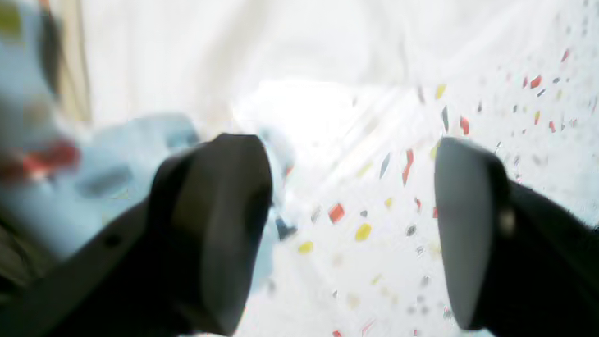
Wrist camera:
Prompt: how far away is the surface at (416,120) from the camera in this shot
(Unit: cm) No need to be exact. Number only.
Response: 24

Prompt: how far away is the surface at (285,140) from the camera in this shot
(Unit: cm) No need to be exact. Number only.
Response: 19

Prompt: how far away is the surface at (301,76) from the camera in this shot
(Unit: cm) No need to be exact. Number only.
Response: 18

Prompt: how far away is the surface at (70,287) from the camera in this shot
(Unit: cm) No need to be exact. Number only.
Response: 7

